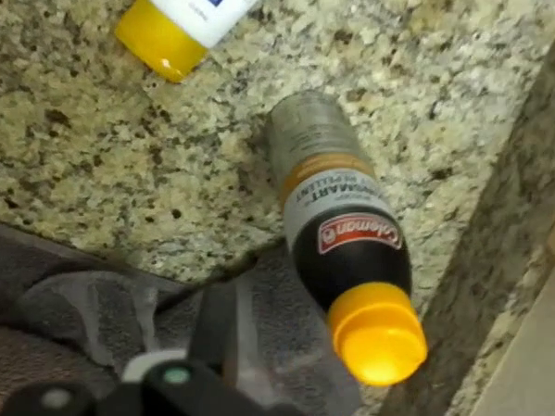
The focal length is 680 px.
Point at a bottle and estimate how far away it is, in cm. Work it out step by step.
Pixel: (346, 243)
Opposite edges: (293, 262), (393, 216)
Span in the image = √((393 − 293)² + (262 − 216)²) = 110 px
Real span ≈ 4.6 cm
Depth = focal length × real span ÷ span in the image = 680 × 4.6 ÷ 110 = 28.4 cm
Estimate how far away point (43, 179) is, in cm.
40.4
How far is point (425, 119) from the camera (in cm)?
41.0
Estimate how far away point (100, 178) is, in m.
0.41
